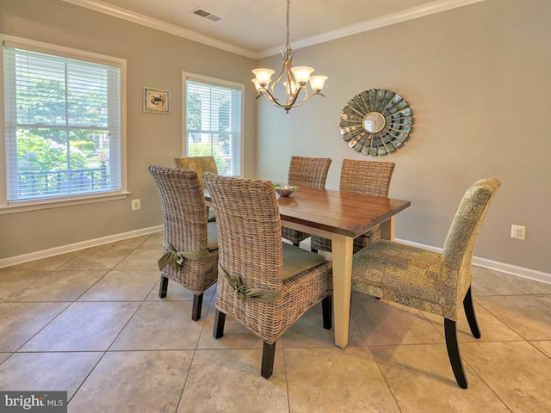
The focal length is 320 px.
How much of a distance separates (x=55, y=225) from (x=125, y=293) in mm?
1360

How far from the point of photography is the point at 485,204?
4.58 feet

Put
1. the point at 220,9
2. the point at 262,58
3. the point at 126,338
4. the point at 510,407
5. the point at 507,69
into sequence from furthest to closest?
1. the point at 262,58
2. the point at 220,9
3. the point at 507,69
4. the point at 126,338
5. the point at 510,407

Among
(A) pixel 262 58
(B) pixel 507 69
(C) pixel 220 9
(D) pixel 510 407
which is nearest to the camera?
(D) pixel 510 407

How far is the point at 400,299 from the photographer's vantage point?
1.63 m

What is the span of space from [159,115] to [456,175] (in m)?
3.35

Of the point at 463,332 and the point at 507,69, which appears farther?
the point at 507,69

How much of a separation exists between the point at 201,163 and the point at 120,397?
89.3 inches

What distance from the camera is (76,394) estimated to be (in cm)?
144

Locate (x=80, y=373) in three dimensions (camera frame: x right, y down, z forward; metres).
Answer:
(-0.97, 0.83, 1.57)

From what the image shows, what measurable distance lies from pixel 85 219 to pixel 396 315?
3.14 meters

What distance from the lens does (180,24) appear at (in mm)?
3656

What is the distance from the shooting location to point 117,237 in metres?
3.62

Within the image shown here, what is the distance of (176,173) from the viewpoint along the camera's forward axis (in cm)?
182

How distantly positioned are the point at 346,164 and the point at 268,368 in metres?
1.94

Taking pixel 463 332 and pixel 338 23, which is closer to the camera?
pixel 463 332

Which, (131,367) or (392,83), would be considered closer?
(131,367)

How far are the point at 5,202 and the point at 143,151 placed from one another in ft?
4.55

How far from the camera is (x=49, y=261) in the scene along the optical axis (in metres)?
2.97

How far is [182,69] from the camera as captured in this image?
154 inches

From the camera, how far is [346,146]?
3.87 metres

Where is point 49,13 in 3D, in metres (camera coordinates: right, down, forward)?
(-2.06, -1.76, 2.87)

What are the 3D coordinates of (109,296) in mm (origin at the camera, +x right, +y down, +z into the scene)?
(-1236, 671, 2352)
